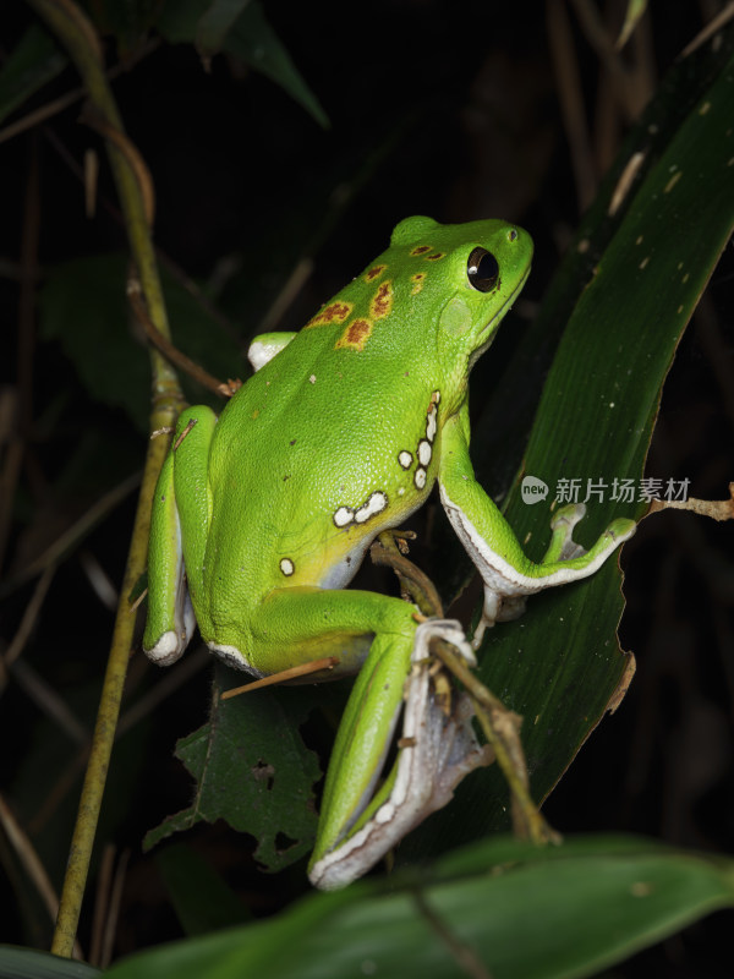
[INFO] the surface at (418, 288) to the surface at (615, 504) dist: 6 cm
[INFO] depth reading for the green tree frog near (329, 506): 22 cm
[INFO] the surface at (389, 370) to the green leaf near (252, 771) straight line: 8 cm
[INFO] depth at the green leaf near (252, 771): 24 cm
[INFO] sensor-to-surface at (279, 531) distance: 22 cm
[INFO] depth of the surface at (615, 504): 22 cm
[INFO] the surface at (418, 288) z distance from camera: 24 cm
